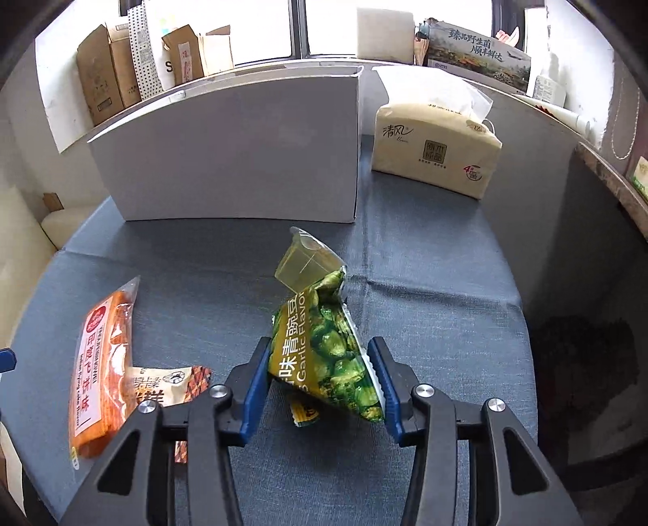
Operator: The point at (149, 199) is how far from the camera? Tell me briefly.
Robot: 209 mm.
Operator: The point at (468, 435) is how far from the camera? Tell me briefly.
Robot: 61 mm.
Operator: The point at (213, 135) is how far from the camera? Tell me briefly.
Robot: 151 mm.
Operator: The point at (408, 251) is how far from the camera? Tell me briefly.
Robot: 183 mm.
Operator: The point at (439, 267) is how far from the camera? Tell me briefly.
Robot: 172 mm.
